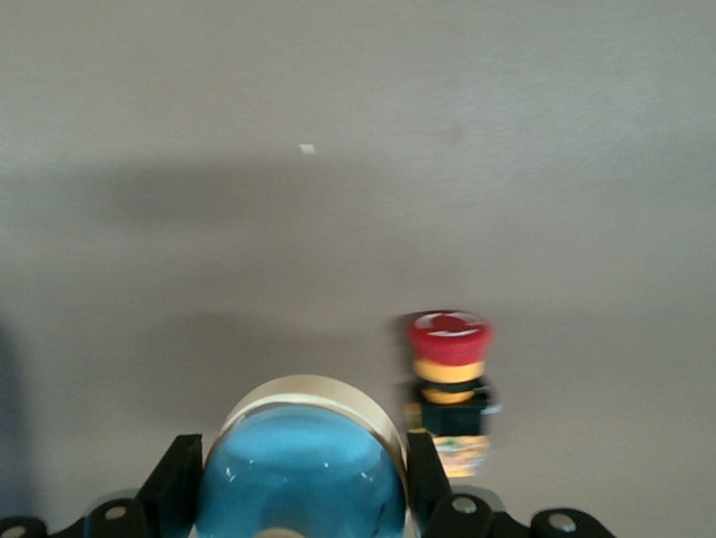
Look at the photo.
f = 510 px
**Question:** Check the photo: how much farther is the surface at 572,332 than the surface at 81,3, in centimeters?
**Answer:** 4.2 centimeters

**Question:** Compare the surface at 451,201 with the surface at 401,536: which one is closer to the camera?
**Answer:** the surface at 401,536

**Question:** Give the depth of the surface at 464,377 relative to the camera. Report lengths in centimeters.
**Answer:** 24.0 centimeters

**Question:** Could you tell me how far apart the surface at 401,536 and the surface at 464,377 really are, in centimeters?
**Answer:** 11.3 centimeters

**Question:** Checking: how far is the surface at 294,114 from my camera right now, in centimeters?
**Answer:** 24.0 centimeters

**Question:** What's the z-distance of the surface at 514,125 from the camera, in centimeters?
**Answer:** 24.4 centimeters

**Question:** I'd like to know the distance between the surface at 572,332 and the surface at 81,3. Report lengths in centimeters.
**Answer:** 28.8 centimeters

